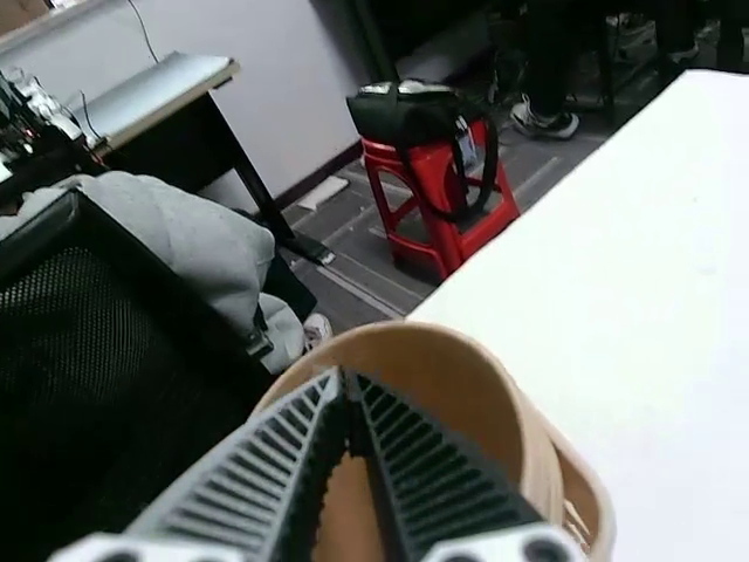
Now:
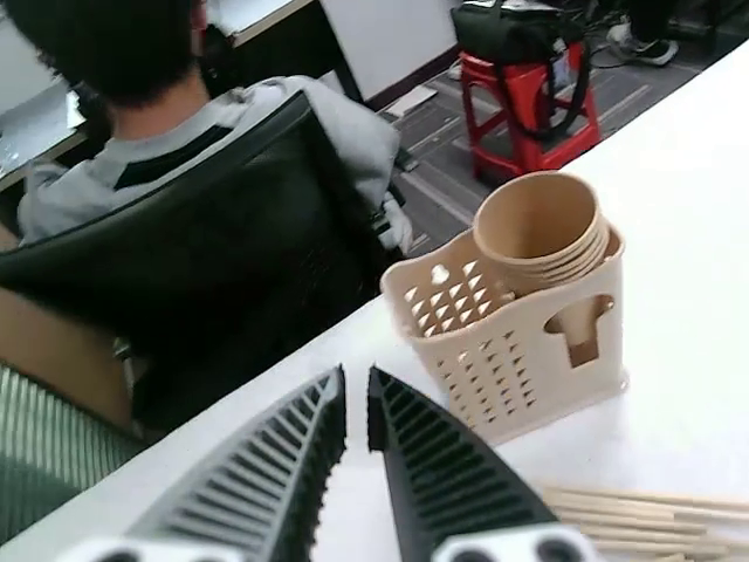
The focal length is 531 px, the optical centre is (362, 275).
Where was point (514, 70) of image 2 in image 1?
[418, 153]
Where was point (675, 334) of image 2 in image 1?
out of view
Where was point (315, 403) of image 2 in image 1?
on the gripper
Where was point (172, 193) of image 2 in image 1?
out of view
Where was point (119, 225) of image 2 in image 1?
out of view
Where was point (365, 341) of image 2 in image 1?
out of view
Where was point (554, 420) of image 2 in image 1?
out of view
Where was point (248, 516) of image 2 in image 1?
on the gripper
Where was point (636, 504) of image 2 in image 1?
out of view
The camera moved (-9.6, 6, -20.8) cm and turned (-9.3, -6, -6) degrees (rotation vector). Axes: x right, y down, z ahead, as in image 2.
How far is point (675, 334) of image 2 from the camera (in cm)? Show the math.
In image 1: out of view, so can't triangulate
Estimated depth ~ 40.7 cm
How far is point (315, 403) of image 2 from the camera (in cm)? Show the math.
In image 1: it moves with the camera, so can't triangulate
Estimated depth ~ 11.0 cm
